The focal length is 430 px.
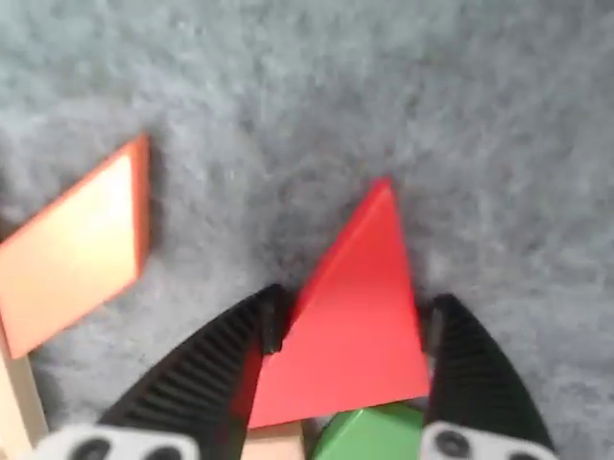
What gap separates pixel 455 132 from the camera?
93 mm

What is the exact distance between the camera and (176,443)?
7.3 cm

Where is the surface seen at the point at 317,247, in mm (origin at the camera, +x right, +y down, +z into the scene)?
(0, 4, 110)

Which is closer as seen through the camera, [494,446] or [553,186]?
[494,446]

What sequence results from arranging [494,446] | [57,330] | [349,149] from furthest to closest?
[57,330]
[349,149]
[494,446]

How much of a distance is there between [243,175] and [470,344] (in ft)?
0.215

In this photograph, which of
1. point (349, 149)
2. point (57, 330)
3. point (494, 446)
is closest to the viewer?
point (494, 446)

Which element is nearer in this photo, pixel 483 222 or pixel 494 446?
pixel 494 446

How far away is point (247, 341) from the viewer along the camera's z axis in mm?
103

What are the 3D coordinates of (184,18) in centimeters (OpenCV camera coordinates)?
(-2.5, -4.1, 8.3)

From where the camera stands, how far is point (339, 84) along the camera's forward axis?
0.290 ft

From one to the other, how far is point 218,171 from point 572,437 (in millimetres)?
140

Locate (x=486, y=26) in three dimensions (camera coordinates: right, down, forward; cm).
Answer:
(3.2, -3.9, 8.2)

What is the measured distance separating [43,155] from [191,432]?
0.069m

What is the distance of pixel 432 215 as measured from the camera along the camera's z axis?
103mm

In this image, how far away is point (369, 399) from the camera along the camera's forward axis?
5.05 inches

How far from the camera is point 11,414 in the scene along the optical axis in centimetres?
12.7

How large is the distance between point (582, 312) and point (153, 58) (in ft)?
0.398

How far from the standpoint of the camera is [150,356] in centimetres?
13.1

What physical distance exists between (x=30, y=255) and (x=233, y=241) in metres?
0.049

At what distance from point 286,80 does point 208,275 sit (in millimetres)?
54

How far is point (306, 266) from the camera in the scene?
11.3 centimetres

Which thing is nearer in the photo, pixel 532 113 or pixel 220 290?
pixel 532 113
